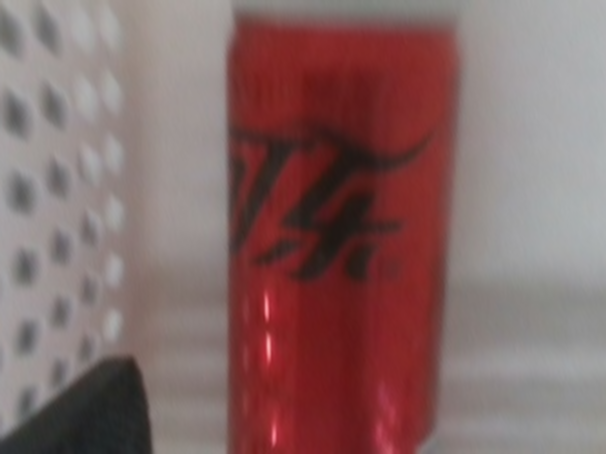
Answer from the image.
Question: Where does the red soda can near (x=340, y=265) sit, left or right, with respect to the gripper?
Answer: Left.

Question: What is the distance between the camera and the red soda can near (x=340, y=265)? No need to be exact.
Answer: 7 in.

